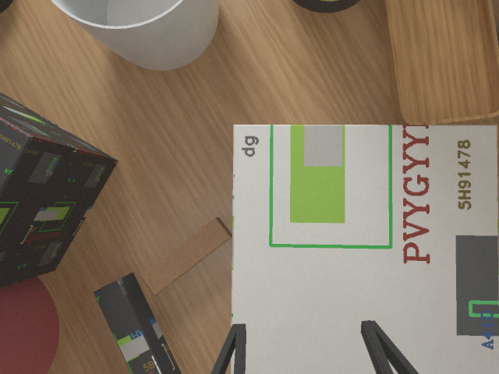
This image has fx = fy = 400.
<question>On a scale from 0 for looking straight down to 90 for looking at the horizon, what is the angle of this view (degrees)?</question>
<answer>4 deg</answer>
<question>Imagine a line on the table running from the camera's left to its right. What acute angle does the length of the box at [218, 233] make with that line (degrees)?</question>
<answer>37 deg</answer>
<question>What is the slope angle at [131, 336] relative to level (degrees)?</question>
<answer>0 deg</answer>
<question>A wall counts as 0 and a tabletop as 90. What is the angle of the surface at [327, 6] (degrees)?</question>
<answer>0 deg</answer>
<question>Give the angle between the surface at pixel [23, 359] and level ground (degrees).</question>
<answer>87 deg</answer>
